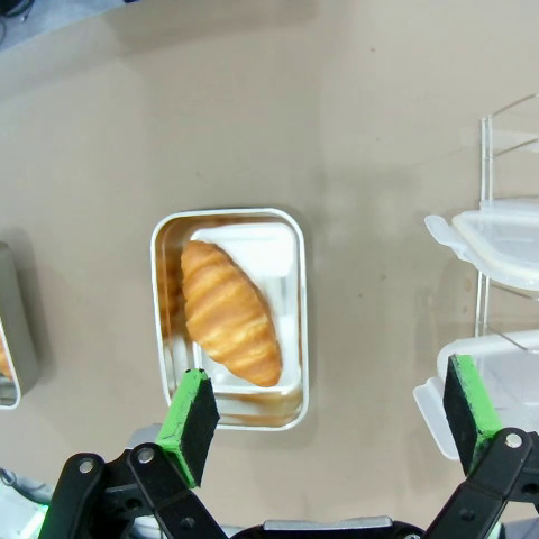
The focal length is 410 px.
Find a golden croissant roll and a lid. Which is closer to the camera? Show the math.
Golden croissant roll: pixel (228, 317), depth ≈ 32.9 cm
Lid: pixel (538, 247), depth ≈ 23.6 cm
Comparison: 23.6 < 32.9
Answer: lid
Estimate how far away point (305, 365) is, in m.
0.347
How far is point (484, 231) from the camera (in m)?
0.259
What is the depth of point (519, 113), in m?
0.331
